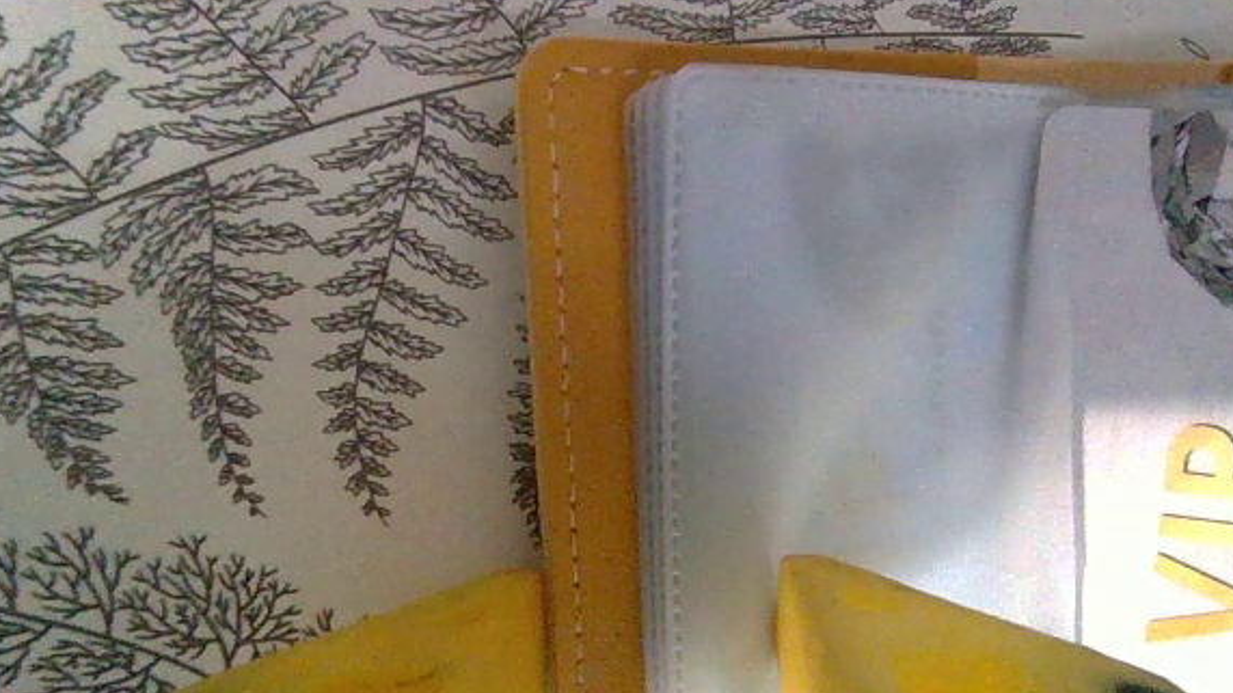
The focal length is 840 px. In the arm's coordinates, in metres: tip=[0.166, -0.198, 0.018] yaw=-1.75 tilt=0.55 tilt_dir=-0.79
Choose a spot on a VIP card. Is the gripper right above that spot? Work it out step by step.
VIP card: at (1201, 493)
Where the gripper would land: (662, 604)
Gap right in the picture ≈ 0.077 m
Gap up in the picture ≈ 0.007 m
Picture right, in the arm's axes = (cos(yaw), sin(yaw)) = (cos(-1.75), sin(-1.75)) = (-0.178, -0.984)
Picture up, in the arm's axes = (-sin(yaw), cos(yaw)) = (0.984, -0.178)
Move = gap right × picture right + gap up × picture up = 0.077 × (-0.178, -0.984) + 0.007 × (0.984, -0.178) = (-0.007, -0.077) m
New position = tip + move = (0.166, -0.198) + (-0.007, -0.077) = (0.159, -0.275) m
Distance to move = √((-0.007)² + (-0.077)²) = 0.077 m
Lined up (within 0.02 m)? 0.077 ≥ 0.02, so no
